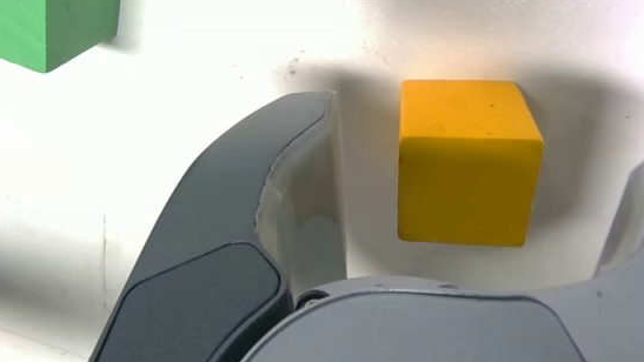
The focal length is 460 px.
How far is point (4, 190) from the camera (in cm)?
22.7
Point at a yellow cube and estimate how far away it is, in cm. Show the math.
Position in the image: (471, 160)
Edge pixels: (398, 160), (540, 165)
Apparent size = sqrt((540 - 398)^2 + (165 - 160)^2) = 142 px
True size: about 3.6 cm
Depth = focal length * true size / apparent size = 460 * 3.6 / 142 = 11.7 cm
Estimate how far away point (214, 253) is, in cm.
7.4
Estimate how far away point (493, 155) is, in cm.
11.7
